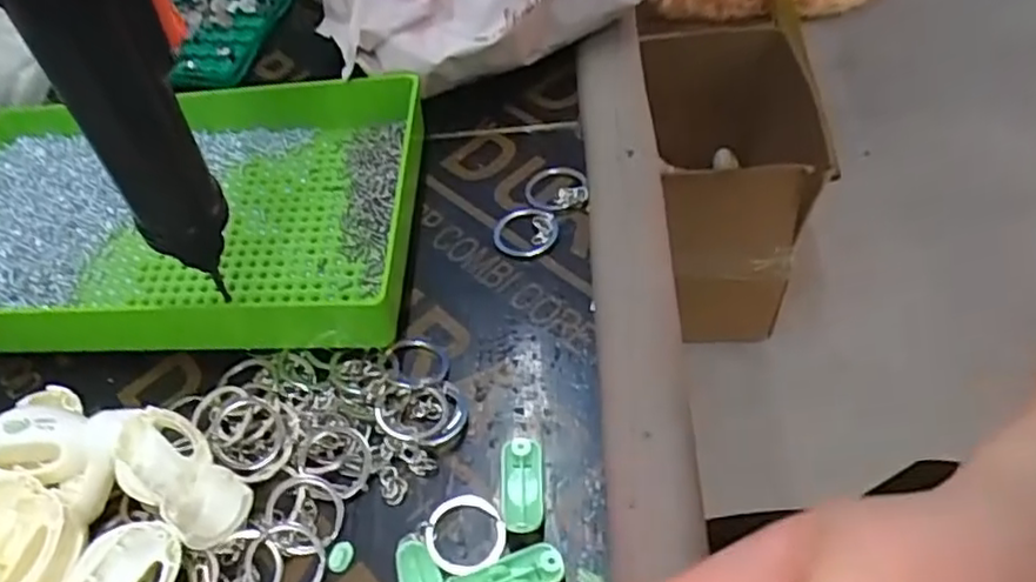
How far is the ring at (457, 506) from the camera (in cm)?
28.3
